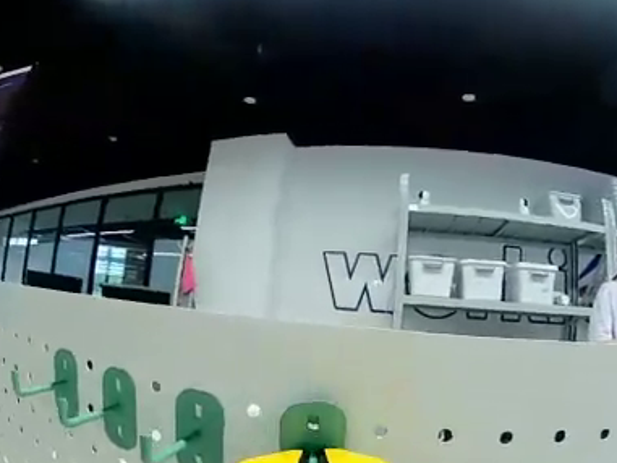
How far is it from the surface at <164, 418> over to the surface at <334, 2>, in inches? roughly 82.7 inches
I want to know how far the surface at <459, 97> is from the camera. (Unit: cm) It's roughly 222.2 centimetres from the lens.
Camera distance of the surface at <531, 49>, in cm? It's about 159.2 centimetres away.
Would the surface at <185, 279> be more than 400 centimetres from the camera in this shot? no
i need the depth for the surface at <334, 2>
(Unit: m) The depth is 1.658 metres.
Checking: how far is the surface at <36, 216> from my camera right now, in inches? Close to 172.8 inches.
